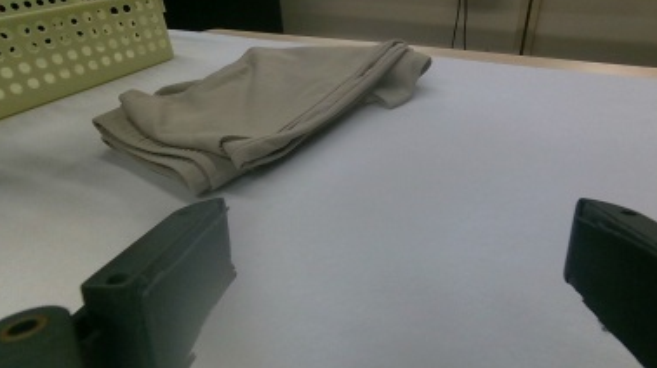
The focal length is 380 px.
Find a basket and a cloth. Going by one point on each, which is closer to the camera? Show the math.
Basket: at (77, 37), depth ~ 38.2 cm
Cloth: at (218, 124), depth ~ 29.1 cm
Compare the depths: 29.1 < 38.2
Answer: cloth
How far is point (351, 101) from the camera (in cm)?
30.1
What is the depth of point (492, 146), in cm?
26.4
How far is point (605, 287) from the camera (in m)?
0.082
